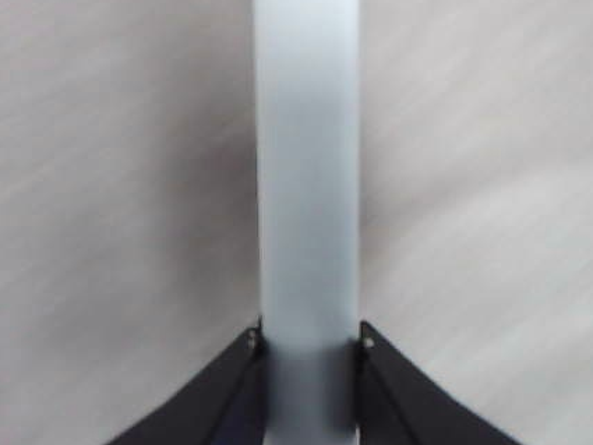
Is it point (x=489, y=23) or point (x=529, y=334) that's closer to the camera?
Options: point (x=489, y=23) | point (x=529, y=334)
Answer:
point (x=529, y=334)
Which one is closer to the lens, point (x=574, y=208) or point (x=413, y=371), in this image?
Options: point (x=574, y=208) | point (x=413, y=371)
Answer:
point (x=413, y=371)
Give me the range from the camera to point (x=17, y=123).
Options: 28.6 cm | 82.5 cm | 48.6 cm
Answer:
28.6 cm
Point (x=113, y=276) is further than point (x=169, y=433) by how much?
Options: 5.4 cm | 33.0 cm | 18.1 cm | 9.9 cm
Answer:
18.1 cm
